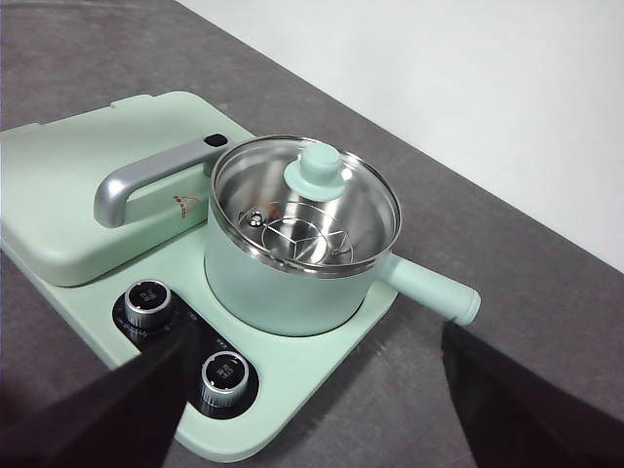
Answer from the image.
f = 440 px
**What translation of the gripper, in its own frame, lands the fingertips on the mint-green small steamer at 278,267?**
Left 30 mm, down 62 mm and forward 174 mm.

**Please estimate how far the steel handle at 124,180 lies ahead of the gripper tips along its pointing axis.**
232 mm.

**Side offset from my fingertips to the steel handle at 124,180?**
Left 153 mm.

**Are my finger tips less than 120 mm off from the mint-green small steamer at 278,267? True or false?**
False.

